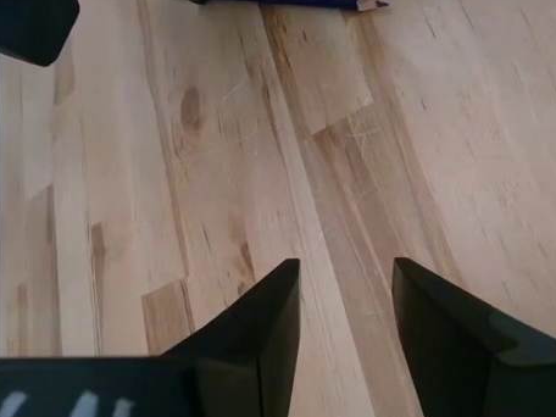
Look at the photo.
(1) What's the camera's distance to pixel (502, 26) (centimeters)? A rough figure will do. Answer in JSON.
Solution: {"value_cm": 16}
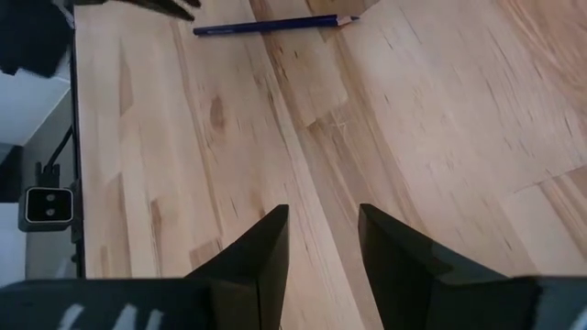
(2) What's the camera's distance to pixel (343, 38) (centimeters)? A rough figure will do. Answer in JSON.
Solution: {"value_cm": 20}
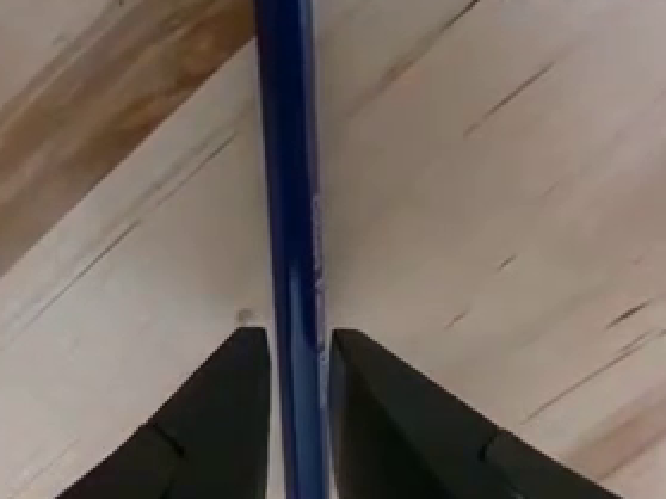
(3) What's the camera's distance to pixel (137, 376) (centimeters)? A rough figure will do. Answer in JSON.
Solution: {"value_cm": 12}
